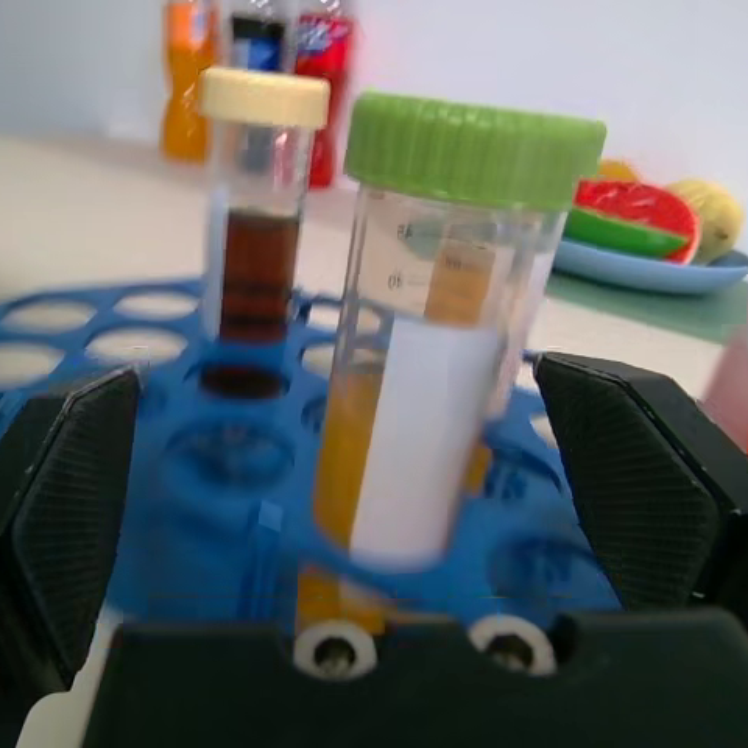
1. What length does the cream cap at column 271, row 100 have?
3.5 cm
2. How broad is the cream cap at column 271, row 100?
1.3 cm
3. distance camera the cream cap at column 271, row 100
15.9 cm
